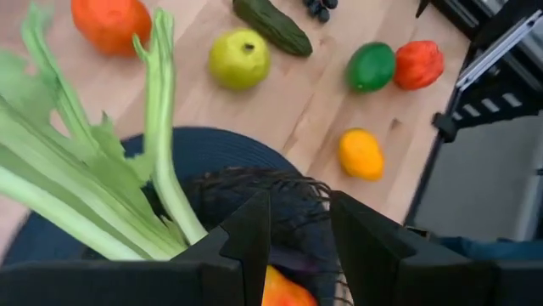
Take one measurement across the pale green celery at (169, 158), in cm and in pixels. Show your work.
Physical size ≈ 14.3 cm
Endpoints: (151, 35), (181, 230)
Apparent size = √((181 - 151)² + (230 - 35)²) = 197 px
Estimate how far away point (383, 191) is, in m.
0.427
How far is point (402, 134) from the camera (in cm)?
45.3
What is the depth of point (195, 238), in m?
0.227
